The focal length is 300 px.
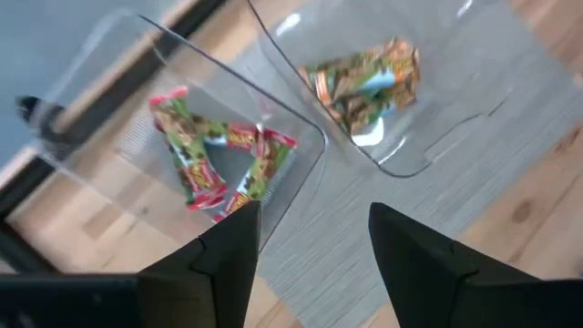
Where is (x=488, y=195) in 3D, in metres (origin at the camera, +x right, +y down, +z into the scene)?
(0.256, 0.038, 0.384)

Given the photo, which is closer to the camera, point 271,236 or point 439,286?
point 439,286

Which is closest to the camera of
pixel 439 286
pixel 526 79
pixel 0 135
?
pixel 439 286

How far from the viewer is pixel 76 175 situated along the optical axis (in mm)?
349

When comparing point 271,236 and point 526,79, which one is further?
point 526,79

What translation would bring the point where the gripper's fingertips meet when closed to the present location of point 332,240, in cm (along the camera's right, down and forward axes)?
(3.9, 7.2, 25.7)

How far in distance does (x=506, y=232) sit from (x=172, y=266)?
1.467 feet

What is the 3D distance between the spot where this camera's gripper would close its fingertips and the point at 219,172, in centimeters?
26.1

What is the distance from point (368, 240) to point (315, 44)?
0.259m

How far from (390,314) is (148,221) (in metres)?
0.317

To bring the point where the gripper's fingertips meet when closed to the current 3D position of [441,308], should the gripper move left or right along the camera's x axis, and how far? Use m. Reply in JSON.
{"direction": "right", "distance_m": 0.024}

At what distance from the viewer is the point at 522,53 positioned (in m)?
0.400

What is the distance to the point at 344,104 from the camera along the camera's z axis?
351mm

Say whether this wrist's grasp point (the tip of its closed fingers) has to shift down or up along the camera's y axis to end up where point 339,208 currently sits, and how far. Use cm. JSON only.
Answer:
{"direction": "down", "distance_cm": 3.3}

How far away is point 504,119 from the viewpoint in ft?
1.287

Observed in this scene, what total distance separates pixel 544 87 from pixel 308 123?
33.0 cm

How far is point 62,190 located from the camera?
346 mm

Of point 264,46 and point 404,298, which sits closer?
point 404,298

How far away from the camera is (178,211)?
355 mm

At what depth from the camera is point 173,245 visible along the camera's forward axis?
352mm

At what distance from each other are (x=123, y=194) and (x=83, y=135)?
0.276ft

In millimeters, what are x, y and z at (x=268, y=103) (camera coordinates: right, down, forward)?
(-32, -80, 371)

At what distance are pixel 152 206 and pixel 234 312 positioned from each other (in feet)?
1.056

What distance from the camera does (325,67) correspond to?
0.365 m

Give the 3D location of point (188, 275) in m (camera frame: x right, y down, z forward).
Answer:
(-0.020, 0.021, 0.057)

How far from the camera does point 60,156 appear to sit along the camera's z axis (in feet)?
1.115

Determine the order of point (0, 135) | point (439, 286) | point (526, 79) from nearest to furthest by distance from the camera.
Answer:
point (439, 286)
point (0, 135)
point (526, 79)
